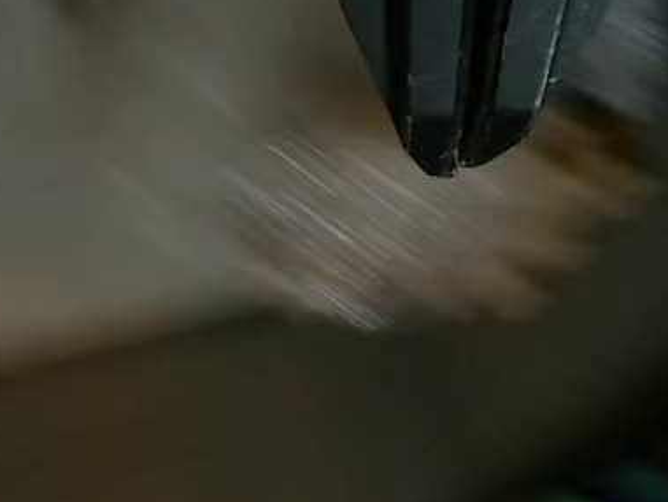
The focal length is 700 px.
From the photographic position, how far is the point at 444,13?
74 mm

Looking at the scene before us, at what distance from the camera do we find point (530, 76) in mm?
82

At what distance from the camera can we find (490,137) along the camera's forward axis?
0.098 meters

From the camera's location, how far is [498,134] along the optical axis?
0.096 meters

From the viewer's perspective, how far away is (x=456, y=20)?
0.075 metres

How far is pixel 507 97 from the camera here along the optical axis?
0.086 m

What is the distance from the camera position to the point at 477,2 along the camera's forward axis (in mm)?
73

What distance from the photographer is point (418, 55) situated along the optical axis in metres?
0.080

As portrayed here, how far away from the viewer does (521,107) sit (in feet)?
0.286

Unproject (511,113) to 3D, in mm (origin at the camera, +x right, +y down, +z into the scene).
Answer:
(23, -18, 89)
